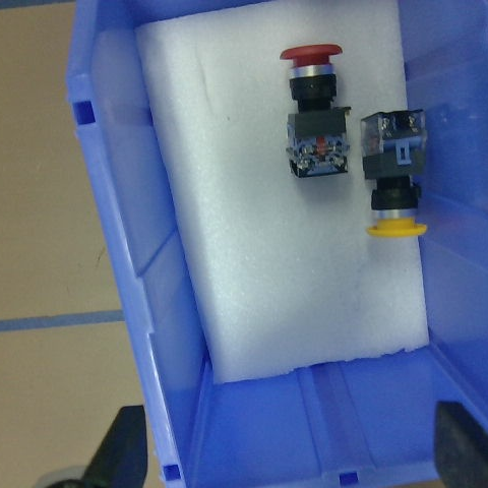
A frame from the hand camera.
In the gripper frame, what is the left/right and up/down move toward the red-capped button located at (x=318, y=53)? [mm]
It's 27mm right and 157mm up.
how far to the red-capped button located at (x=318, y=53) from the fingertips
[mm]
It's 211mm.
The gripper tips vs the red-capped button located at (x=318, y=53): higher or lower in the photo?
The gripper tips are lower in the photo.
